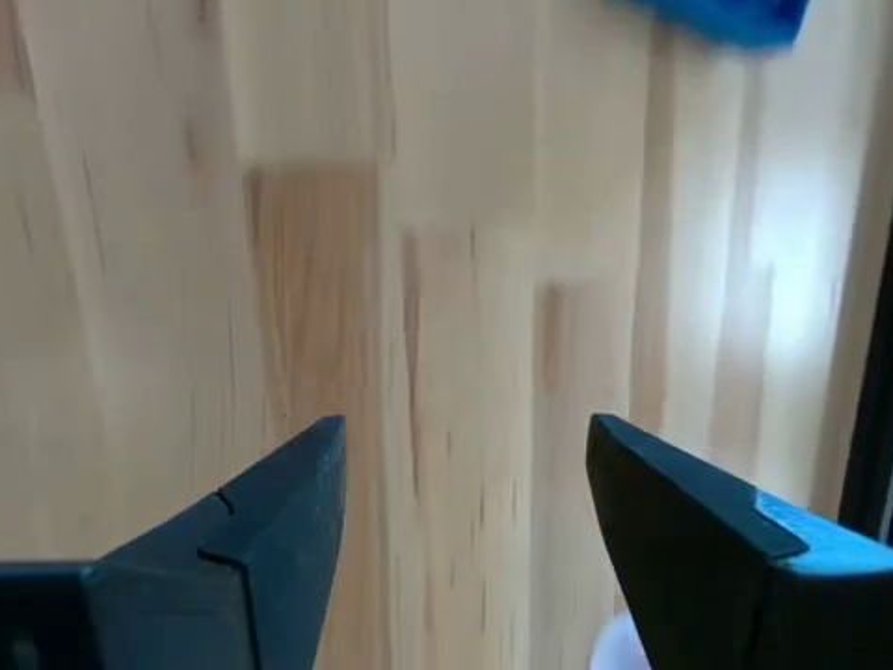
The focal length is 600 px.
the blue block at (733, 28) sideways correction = right: 0.087m
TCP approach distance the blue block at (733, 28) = 0.111m
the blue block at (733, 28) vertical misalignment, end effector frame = up: 0.079m
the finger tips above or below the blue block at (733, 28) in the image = below
